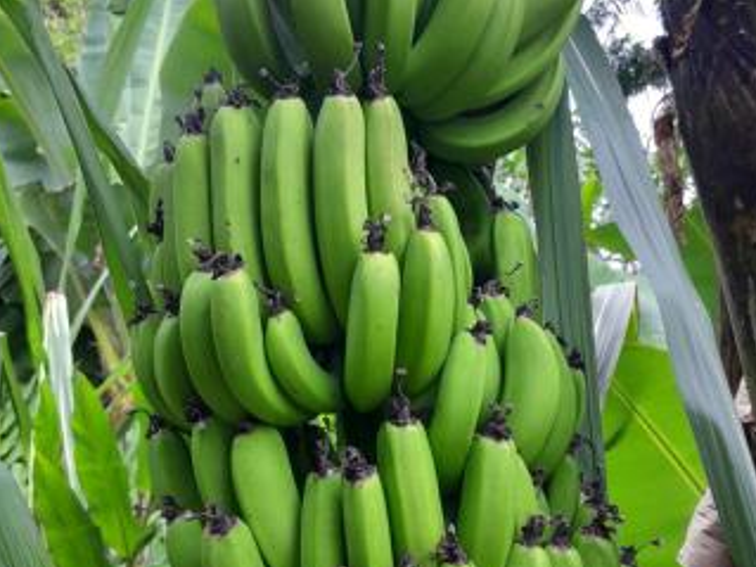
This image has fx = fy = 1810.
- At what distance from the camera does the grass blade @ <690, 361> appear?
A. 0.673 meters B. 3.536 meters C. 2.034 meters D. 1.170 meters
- D. 1.170 meters
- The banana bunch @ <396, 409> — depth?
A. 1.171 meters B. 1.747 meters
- A. 1.171 meters
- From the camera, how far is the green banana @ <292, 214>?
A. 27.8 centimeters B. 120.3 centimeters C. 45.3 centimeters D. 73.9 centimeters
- B. 120.3 centimeters
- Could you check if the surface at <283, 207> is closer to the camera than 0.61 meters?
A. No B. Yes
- A. No
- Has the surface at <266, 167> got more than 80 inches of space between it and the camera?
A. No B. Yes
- A. No
